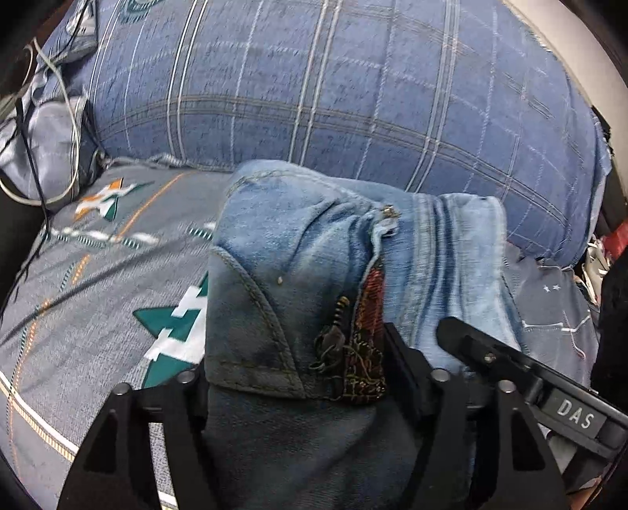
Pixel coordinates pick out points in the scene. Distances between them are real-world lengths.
[request] Determine the distance from the spot at pixel [318, 347] to the spot at pixel [386, 111]. Reply in plain English.
[reply] About 255 mm.
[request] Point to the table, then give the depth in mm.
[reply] The camera can't see the table from here.
[request] Which object lies further away from the lens, the spot at pixel [518, 240] or the zipper? Reply in plain English.
[reply] The spot at pixel [518, 240] sits farther back.
[request] So how far is the spot at pixel [333, 350] from the spot at pixel [315, 155]? Reply in plain English.
[reply] The distance is about 227 mm.
[request] From the camera, how far is the blue plaid pillow seen at [353, 98]? Reply in plain English.
[reply] Somewhere near 214 mm.
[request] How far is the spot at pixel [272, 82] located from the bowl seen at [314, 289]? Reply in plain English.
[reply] The camera can't see the bowl from here.
